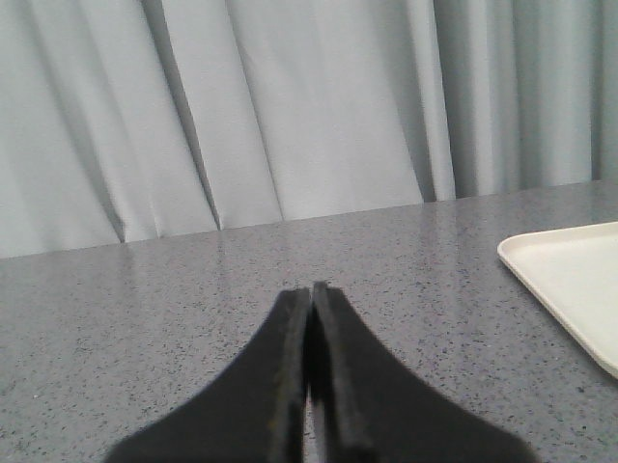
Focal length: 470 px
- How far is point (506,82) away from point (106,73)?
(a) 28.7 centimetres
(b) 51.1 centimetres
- b
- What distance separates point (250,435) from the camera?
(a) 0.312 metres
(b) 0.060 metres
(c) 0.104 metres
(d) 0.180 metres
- b
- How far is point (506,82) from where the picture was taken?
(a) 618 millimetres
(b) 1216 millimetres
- a
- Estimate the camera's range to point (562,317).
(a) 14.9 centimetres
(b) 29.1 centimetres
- b
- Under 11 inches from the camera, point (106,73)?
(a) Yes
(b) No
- b
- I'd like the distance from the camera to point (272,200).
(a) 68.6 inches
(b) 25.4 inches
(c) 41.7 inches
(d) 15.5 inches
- b
